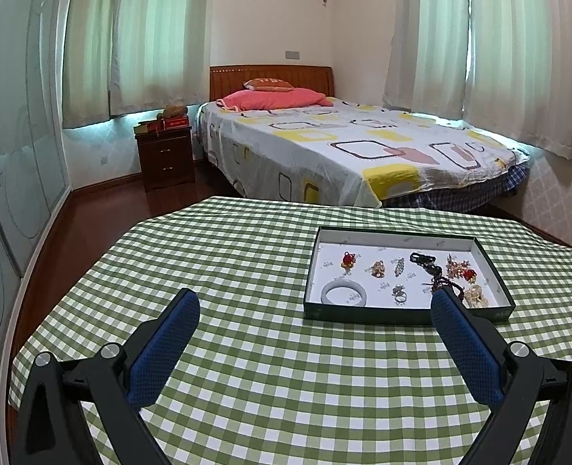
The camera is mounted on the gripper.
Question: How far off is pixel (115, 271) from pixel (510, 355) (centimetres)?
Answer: 58 cm

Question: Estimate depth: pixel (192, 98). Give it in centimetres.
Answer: 216 cm

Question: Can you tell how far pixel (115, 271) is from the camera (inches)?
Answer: 19 in

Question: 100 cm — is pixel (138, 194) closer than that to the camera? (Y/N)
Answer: N

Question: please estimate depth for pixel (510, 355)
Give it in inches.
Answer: 2 in

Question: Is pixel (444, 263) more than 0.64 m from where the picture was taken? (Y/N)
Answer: N

